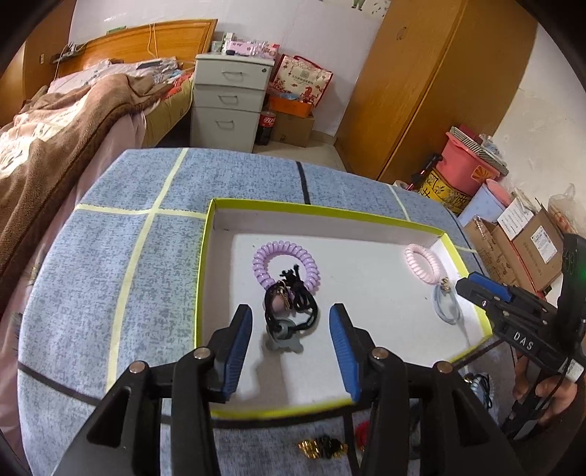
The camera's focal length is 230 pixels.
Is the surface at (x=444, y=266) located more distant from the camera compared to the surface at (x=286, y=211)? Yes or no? Yes.
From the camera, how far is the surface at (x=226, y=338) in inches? 3.4 in.
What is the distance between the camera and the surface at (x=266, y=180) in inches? 9.8 in.
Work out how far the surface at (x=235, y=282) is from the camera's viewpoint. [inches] 6.4 in.
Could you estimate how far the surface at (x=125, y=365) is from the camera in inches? 4.0 in.
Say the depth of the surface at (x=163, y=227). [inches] 6.8 in.
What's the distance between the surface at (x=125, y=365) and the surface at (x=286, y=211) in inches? 6.7 in.
